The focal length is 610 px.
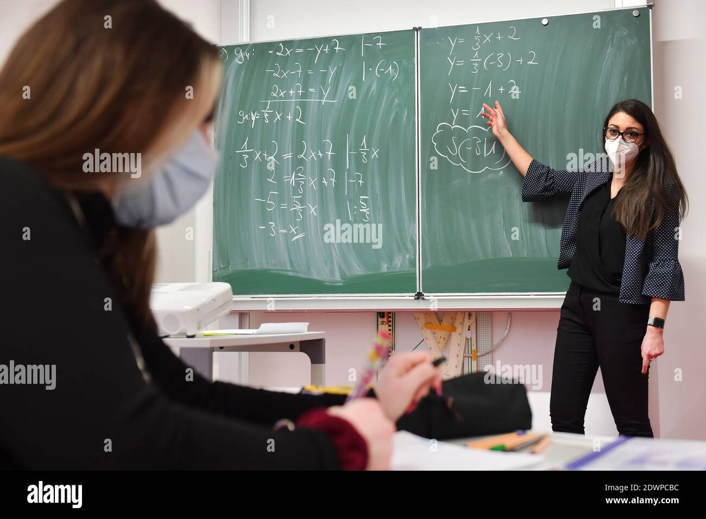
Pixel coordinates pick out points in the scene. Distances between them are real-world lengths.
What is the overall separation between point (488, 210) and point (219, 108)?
7.52 ft

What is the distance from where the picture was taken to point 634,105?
7.32 ft

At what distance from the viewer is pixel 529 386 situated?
9.55 ft

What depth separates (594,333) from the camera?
85.6 inches

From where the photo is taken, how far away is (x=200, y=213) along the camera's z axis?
3318mm

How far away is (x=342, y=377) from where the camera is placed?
3.28 m

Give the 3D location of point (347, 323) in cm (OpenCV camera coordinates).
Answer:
(-3, 34, 327)

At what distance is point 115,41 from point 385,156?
247cm

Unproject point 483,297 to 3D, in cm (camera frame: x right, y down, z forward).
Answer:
(59, 17, 276)

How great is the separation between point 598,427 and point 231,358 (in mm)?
1916

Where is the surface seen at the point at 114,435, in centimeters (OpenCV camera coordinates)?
(-17, 12, 43)

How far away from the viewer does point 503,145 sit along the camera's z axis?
2760 mm

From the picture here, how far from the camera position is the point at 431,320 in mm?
3121

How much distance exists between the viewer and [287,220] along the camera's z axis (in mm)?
3027

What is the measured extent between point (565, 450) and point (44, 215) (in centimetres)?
53

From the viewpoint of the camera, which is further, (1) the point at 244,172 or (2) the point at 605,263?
(1) the point at 244,172

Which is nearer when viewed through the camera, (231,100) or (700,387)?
(700,387)

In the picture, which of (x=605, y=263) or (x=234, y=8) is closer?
(x=605, y=263)

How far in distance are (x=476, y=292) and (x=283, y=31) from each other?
6.11 feet

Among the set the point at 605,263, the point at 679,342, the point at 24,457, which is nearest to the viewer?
the point at 24,457

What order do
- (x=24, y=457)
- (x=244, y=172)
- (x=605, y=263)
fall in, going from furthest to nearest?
(x=244, y=172)
(x=605, y=263)
(x=24, y=457)

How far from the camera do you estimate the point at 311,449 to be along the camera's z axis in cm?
47

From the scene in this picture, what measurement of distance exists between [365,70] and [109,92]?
103 inches
